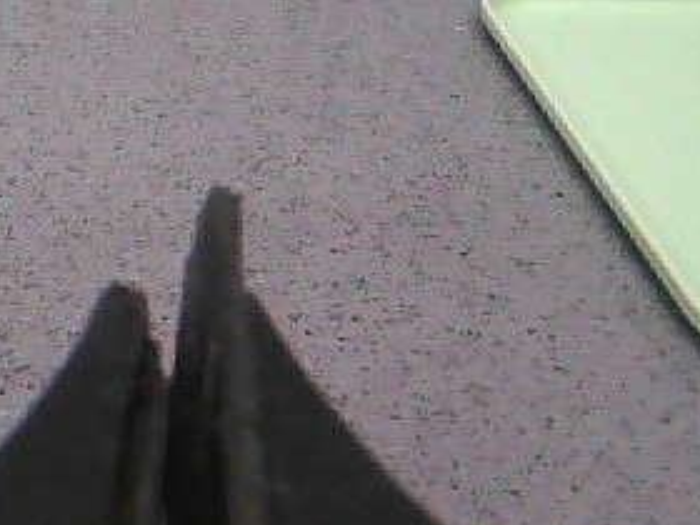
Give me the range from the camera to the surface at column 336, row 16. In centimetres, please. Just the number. 56.3
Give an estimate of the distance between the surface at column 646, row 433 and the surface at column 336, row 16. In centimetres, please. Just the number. 26.4
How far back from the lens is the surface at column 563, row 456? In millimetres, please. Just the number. 361
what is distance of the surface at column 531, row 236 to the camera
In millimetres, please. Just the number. 441
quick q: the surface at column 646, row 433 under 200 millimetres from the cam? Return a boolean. false
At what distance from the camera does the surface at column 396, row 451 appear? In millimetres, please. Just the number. 358
